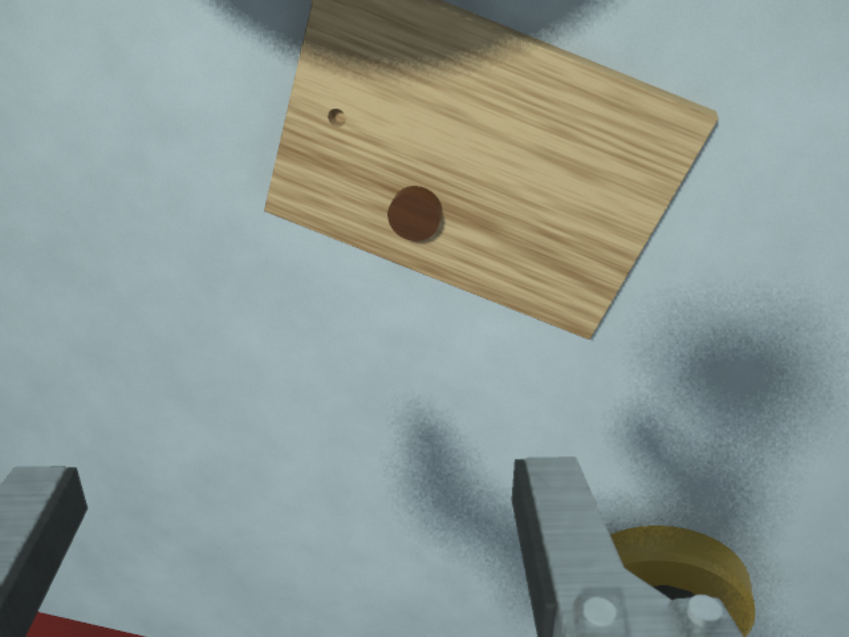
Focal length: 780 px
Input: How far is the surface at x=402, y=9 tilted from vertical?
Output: 90 degrees
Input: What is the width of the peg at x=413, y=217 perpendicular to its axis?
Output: 2 centimetres
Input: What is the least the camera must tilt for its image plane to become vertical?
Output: 55 degrees
